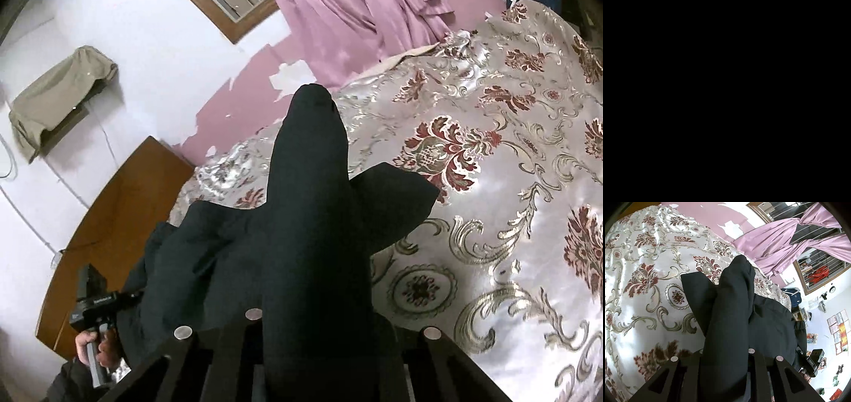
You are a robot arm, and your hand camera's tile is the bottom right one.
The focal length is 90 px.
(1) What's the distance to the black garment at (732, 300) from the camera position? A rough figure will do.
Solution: 101 millimeters or so.
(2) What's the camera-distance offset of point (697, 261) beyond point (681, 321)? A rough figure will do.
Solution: That's about 116 millimeters.
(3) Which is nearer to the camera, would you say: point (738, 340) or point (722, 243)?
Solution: Pretty sure it's point (738, 340).
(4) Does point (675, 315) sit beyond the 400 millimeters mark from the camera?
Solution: no
